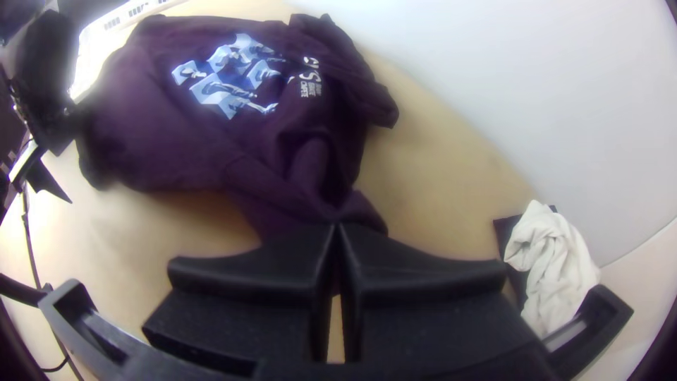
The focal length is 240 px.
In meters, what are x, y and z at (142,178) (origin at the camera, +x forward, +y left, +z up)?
(0.204, 0.220, -0.018)

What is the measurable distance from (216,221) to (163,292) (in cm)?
10.2

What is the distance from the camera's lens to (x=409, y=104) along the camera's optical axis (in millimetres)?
402

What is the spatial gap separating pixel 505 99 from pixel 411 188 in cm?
32.5

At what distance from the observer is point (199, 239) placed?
215 millimetres

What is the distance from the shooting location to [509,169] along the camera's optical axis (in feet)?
1.253

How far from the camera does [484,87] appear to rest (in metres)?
0.436

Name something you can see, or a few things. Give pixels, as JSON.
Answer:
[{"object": "shirt", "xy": [183, 141]}]

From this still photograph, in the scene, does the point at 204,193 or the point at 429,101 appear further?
the point at 429,101

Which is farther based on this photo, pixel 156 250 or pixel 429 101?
pixel 429 101

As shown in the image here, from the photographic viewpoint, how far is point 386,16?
50.0 cm

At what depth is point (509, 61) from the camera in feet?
1.199

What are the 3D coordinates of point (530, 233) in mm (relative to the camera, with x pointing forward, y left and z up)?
(232, -249, -93)

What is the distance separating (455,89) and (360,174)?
0.351 meters

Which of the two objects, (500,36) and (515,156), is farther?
(515,156)

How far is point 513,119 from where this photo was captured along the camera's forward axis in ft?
1.382

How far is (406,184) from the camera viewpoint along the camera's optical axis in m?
0.310

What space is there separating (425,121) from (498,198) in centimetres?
18.4
